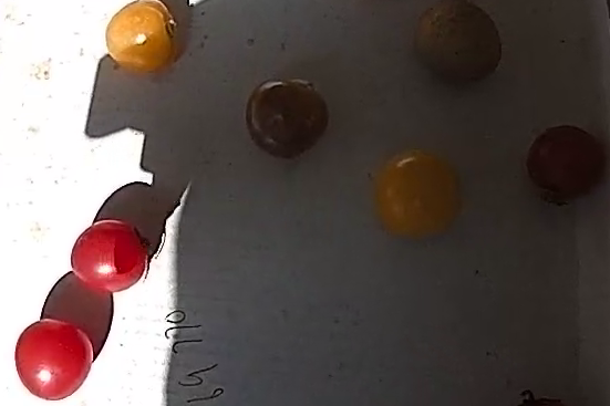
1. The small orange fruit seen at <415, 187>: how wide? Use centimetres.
2.4 centimetres
